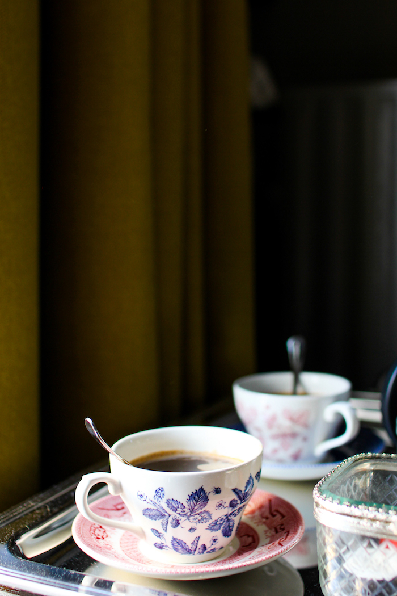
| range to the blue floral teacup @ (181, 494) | 484 millimetres |
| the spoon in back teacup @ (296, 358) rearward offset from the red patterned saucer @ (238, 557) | 282 millimetres |
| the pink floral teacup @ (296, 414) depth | 668 millimetres |
